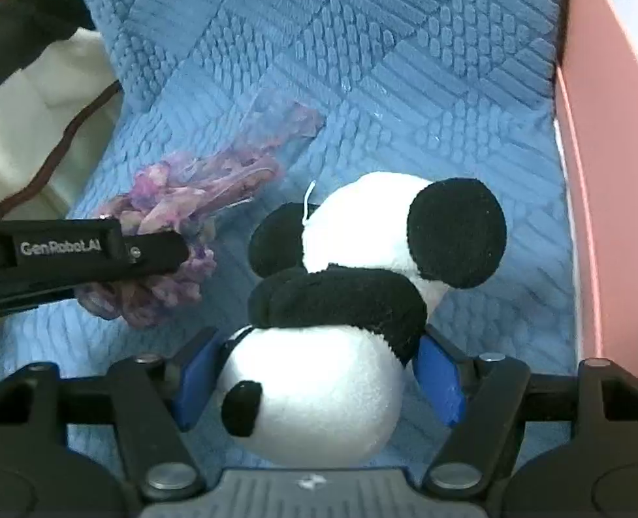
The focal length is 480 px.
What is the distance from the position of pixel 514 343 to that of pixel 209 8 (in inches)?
11.80

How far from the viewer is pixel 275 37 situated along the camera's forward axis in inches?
12.65

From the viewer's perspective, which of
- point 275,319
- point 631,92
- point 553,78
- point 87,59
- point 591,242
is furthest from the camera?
point 87,59

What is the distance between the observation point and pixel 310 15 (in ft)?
0.99

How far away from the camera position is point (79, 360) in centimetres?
27.2

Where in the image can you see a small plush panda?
[340, 333]

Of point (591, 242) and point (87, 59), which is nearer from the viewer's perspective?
point (591, 242)

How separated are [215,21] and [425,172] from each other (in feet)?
0.62

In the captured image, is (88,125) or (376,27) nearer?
(376,27)

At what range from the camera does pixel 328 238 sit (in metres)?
0.14

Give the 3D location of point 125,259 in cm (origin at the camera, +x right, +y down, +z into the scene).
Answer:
(-8.0, 0.1, 19.2)

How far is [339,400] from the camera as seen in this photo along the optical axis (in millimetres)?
109

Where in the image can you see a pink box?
[627, 183]

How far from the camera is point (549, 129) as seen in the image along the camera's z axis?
11.18 inches

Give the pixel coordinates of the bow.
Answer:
[203,189]

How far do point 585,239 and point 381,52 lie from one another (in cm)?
18.1

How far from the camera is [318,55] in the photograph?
0.32 metres

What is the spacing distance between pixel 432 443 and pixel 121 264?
156 mm

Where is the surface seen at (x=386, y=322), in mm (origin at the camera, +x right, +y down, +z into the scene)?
(16, 15, 118)

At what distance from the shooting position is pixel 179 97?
14.82 inches
